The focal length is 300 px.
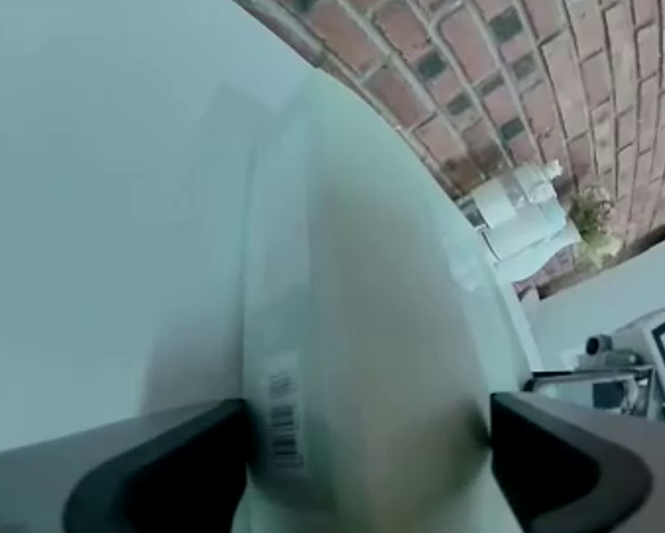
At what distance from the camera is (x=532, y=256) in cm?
56.2

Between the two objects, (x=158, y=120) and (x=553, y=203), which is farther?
(x=553, y=203)

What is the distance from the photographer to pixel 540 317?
1036mm

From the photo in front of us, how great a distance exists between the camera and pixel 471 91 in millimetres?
367

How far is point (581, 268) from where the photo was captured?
98.9 centimetres

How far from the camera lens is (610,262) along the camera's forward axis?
2.988 feet

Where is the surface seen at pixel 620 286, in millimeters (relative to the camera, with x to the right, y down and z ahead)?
(1083, 93, 828)

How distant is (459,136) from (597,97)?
27.3 centimetres

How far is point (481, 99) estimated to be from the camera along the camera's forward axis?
1.242ft

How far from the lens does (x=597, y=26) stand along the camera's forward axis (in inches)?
9.76

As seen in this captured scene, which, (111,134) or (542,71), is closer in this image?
(111,134)

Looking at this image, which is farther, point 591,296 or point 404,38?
point 591,296

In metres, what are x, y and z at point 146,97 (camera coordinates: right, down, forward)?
(-0.105, -0.091, 0.137)

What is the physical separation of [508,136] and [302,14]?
39.1cm

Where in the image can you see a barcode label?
[286, 417]

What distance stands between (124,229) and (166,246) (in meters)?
0.02

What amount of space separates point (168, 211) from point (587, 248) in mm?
745

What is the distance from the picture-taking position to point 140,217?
0.12 m
